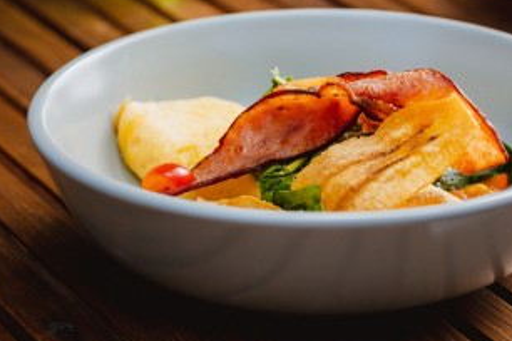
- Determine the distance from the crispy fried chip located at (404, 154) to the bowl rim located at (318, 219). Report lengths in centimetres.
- 6.8 centimeters
